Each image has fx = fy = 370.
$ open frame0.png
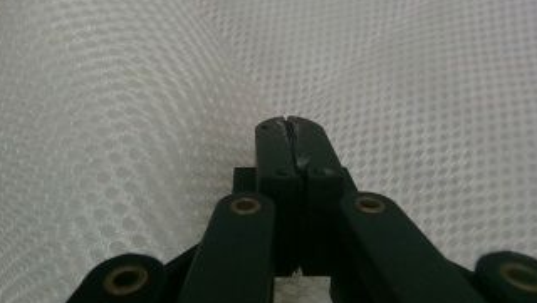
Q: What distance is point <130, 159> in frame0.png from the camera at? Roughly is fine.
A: Around 11 centimeters.
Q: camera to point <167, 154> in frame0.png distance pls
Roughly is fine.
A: Around 12 centimeters.
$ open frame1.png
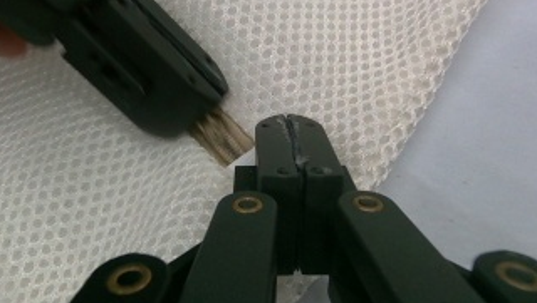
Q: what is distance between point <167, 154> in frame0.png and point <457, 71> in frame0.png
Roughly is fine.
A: Around 14 centimeters.
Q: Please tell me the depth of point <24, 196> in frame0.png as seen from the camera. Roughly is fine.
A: Around 12 centimeters.
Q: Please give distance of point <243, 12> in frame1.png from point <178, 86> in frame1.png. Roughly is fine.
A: Around 4 centimeters.
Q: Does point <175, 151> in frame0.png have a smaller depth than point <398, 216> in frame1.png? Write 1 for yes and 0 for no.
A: 0
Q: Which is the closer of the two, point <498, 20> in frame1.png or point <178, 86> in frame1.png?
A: Point <178, 86> in frame1.png.
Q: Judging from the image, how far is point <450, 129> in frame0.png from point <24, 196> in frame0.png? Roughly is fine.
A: Around 17 centimeters.
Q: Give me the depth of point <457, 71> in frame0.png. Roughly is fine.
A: Around 17 centimeters.
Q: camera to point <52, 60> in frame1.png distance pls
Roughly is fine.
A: Around 12 centimeters.
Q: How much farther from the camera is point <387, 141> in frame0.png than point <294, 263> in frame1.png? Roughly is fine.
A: 8 centimeters.
